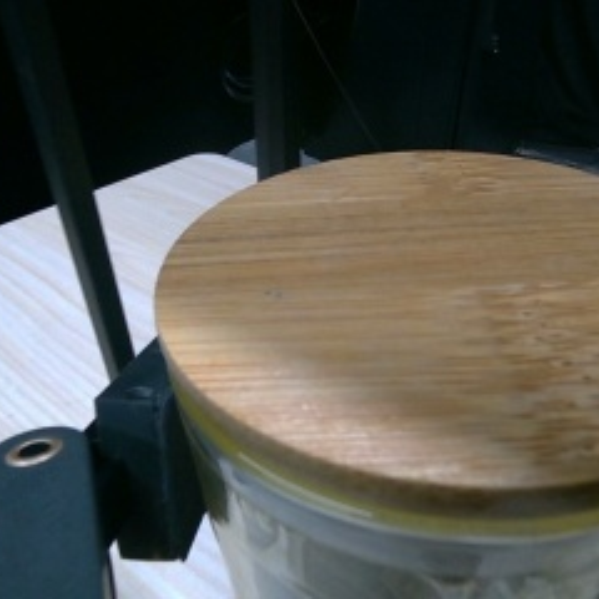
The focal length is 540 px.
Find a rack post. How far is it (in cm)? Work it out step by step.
Location: (76, 188)
Edges: (51, 191), (91, 179)
Apparent size = sqrt((91 - 51)^2 + (191 - 179)^2) = 42 px
True size ≈ 1.4 cm
Distance = focal length * true size / apparent size = 540 * 1.4 / 42 = 18.0 cm
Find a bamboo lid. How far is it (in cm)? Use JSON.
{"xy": [467, 310], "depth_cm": 6.3}
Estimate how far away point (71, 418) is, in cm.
27.5
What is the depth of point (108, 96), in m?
1.255
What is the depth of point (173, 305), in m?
0.063
